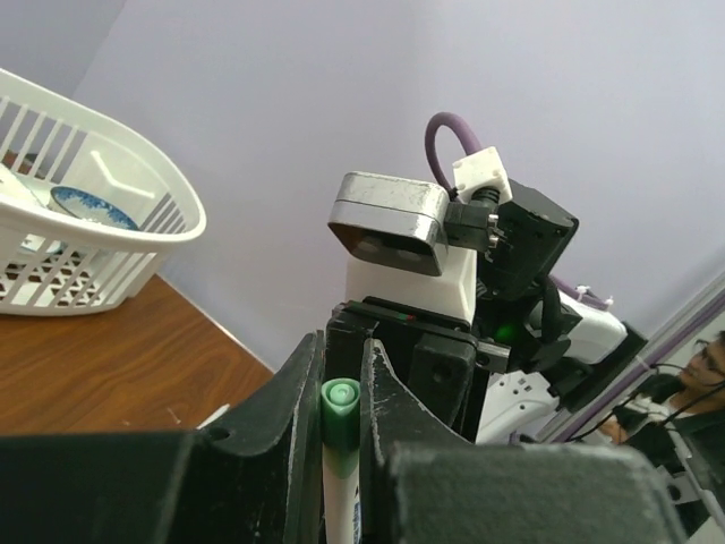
In camera coordinates, point (639, 258) has a depth of 69.4 cm.
From the viewpoint of this photo, point (321, 418) is 12.0 cm away.
The photo places point (42, 109) at a depth of 62.1 cm.
Point (381, 20) and point (342, 120) sit about 15.9 cm from each other.
Checking point (365, 115) against point (442, 355), the one with less depth is point (442, 355).
Looking through the camera, point (342, 120) is about 71.6 cm away.
